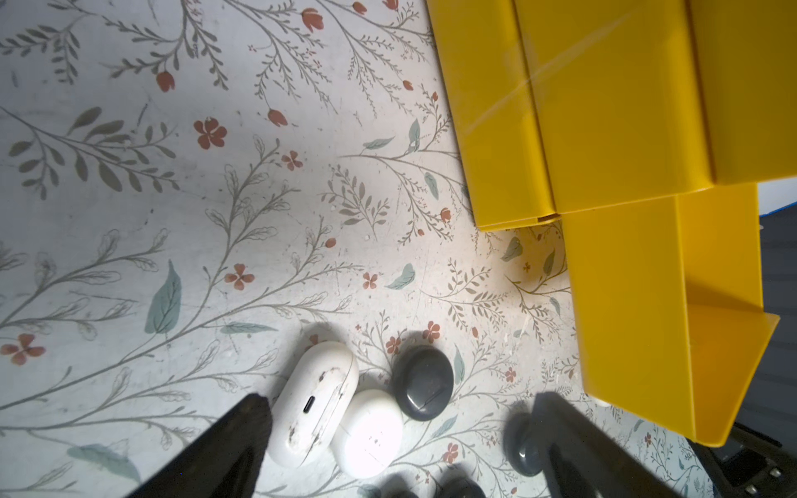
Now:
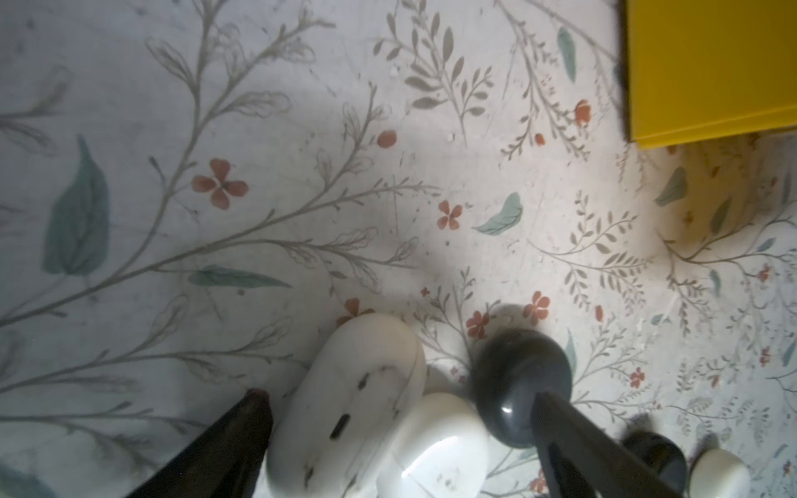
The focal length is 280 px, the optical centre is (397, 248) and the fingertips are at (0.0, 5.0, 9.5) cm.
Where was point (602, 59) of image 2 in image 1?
[453, 185]
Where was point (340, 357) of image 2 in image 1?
[306, 369]
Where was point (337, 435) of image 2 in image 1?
[307, 410]
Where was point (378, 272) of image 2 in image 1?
[329, 317]
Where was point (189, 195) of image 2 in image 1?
[222, 284]
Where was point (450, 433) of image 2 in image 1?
[375, 410]
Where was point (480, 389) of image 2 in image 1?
[396, 385]
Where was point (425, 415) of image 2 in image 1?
[361, 400]
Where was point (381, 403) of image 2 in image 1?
[332, 389]
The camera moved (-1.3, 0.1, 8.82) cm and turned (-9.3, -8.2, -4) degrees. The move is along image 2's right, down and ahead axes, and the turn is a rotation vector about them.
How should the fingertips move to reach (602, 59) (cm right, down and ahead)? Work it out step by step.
Match in image 1: (453, 185)
Lens distortion: small
Corrected for the turn = (453, 185) rotated by (9.3, 8.2, 4) degrees = (507, 137)
Disparity in x = 507 - 602 = -95 px
Pixels from centre = 507 - 397 = 110 px
Depth = (focal length * move right - pixels from centre * move ahead) / disparity = (280 * (-1.3) - 110 * 8.82) / (-95) = (-364 - 970.2) / (-95) = -1334.2 / (-95) = 14.0 cm
Right of the camera: about 10.3 cm
Down from the camera: about -8.9 cm
From the fingertips = (right, down, depth) - fingertips = (10.3, -8.9, 14.0) - (0.0, 5.0, 9.5) = (10.3, -13.9, 4.5) cm
Would the fingertips close on that exact spot? no
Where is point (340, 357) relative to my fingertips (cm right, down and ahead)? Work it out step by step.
Match in image 1: (306, 369)
Lens distortion: small, but non-square pixels can throw off triangulation
Depth: about 8.8 cm
Right of the camera: about -1.8 cm
Down from the camera: about 3.2 cm
From the fingertips = (right, down, depth) - fingertips = (-1.8, 3.2, 8.8) - (0.0, 5.0, 9.5) = (-1.8, -1.8, -0.7) cm
Would the fingertips close on that exact spot? no
